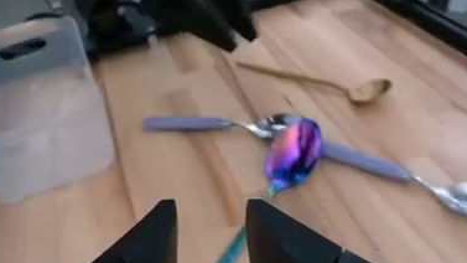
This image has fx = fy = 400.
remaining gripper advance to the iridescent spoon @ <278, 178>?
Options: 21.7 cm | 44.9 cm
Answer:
21.7 cm
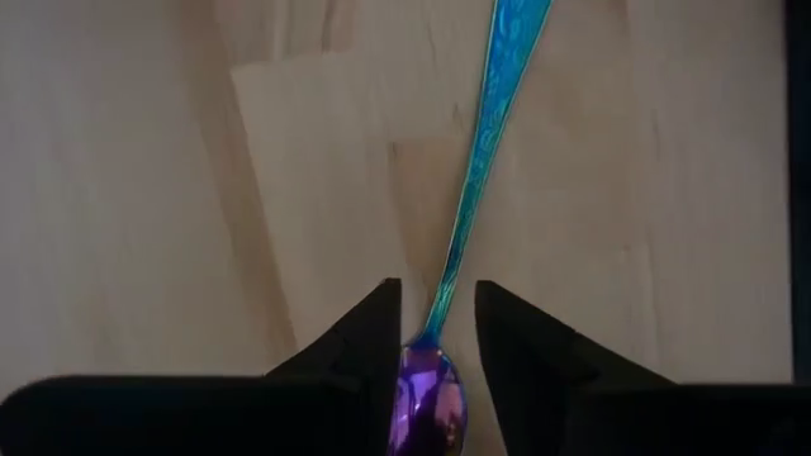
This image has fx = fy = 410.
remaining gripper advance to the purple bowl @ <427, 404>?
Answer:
1.7 cm.
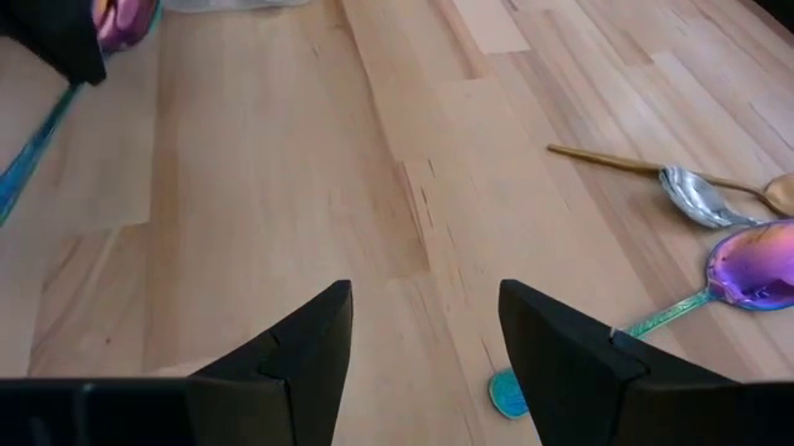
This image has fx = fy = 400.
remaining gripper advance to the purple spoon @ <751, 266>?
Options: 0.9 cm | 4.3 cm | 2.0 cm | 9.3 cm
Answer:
9.3 cm
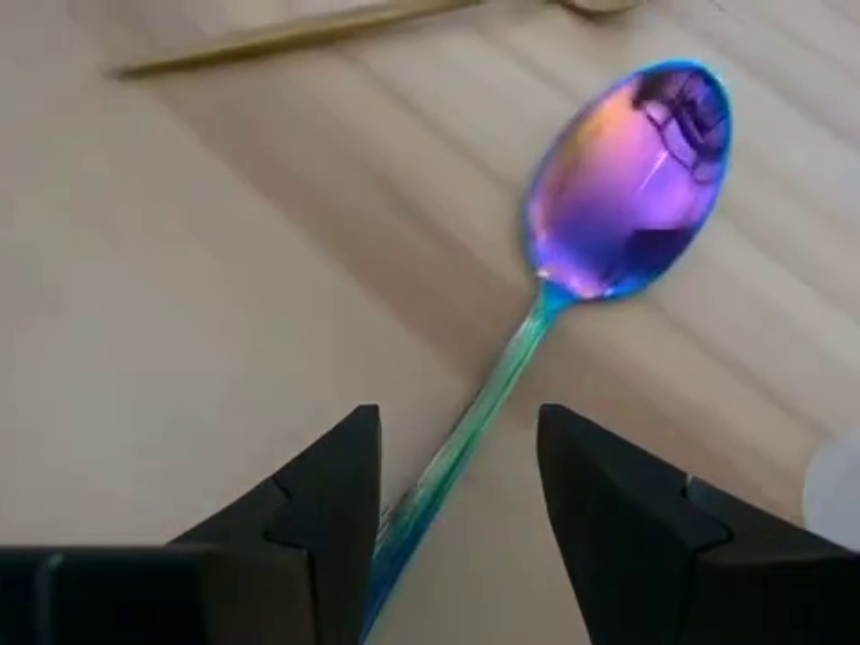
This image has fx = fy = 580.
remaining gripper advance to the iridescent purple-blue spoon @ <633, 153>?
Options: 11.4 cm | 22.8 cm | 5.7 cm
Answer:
5.7 cm
